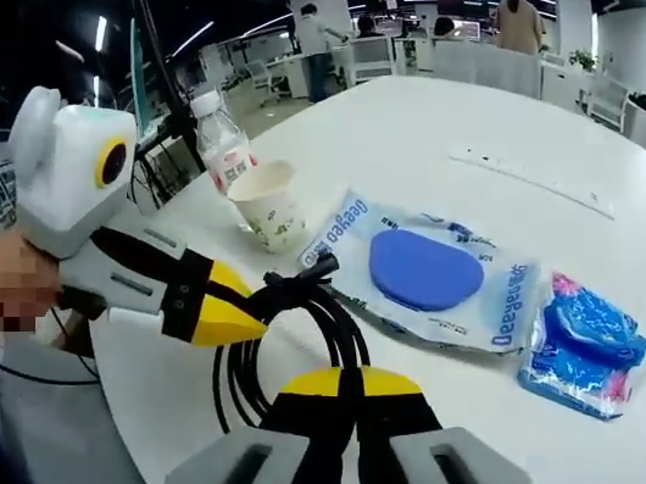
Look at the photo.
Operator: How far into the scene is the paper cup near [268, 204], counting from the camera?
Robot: 228 millimetres
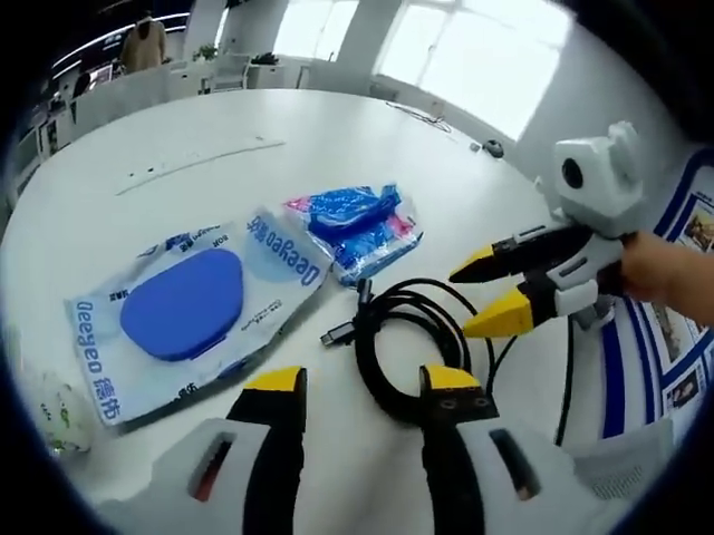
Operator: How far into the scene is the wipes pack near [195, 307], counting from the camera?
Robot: 128 millimetres
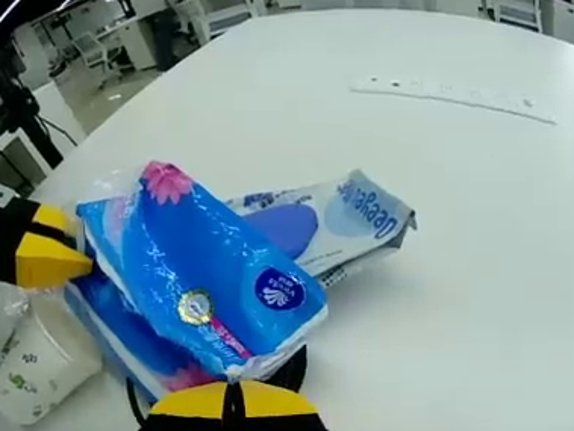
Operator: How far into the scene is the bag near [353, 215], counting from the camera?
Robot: 212 millimetres
